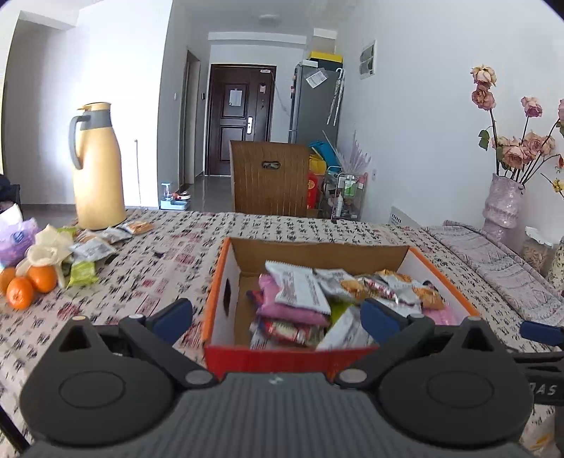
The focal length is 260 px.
Question: Where along the depth axis is the spot at (261, 69), counting from the camera? Reply in plain English.
Answer: The spot at (261, 69) sits about 13.2 feet away.

Question: Check which of the yellow thermos located at (97, 169) and the spot at (282, 202) is farther from the camera. Reply in plain English.
Answer: The more distant is the spot at (282, 202).

Question: Check: the spot at (95, 311) nearer than 0.62 feet to camera?
Answer: no

Question: Compute the depth of the spot at (67, 192) in camera coordinates. Reply in plain English.
Answer: Looks like 8.1 feet.

